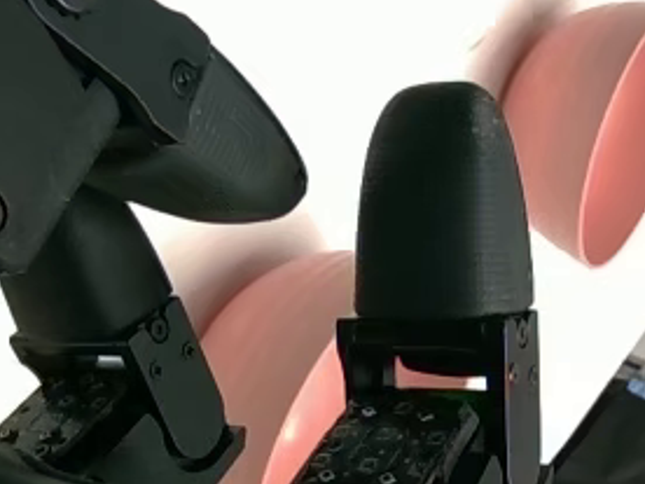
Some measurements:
the spot at (5, 176) camera depth: 7.9 cm
farther from lens, the spot at (454, 52) or the spot at (290, 64): the spot at (454, 52)
greater camera distance (the spot at (206, 59), the spot at (323, 12)): the spot at (323, 12)
the spot at (290, 64) ↔ the spot at (206, 59) distance: 19.8 cm
distance between the spot at (5, 176) and the spot at (323, 12): 23.3 cm
camera range to the spot at (347, 33): 31.4 cm
